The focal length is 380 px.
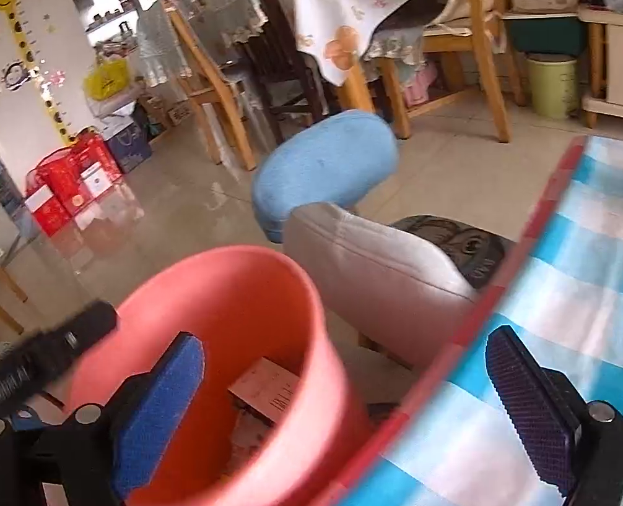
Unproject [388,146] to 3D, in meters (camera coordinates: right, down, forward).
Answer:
(0.124, -0.172, 0.590)

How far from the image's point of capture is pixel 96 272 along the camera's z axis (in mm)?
1598

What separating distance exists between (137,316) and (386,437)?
0.23 meters

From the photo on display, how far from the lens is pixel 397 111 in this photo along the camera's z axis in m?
1.38

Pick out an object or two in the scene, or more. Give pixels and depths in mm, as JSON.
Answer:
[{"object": "blue checked tablecloth", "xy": [597, 272], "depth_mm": 213}, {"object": "grey cushioned seat", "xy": [374, 272], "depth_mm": 310}]

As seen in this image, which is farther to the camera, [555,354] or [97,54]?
[97,54]

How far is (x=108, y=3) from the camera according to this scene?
2.86 meters

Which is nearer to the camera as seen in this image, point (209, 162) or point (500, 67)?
point (500, 67)

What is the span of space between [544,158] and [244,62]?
122.7 cm

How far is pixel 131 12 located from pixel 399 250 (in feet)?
13.84

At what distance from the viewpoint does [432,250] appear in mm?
281

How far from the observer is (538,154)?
1.06 m

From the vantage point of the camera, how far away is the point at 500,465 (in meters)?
0.16

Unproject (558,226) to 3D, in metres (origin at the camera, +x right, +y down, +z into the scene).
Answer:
(0.193, -0.018, 0.252)

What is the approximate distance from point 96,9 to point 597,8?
4087 mm

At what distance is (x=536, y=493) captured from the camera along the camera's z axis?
0.14 meters

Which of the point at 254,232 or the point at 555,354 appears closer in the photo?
the point at 555,354

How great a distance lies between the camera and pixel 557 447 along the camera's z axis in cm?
6.2
